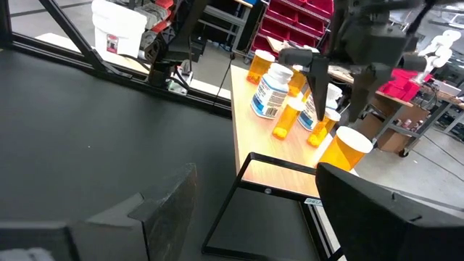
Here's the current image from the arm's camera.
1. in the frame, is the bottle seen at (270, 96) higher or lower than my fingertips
higher
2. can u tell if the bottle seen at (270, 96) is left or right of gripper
right
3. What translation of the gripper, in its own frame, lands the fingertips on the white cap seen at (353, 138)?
right: 14.1 centimeters; down: 5.6 centimeters; forward: 17.7 centimeters
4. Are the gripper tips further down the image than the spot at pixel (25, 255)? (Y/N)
N
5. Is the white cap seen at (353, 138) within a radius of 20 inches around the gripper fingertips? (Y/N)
Y
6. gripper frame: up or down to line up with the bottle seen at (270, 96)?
down
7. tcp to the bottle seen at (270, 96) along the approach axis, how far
27.7 centimeters
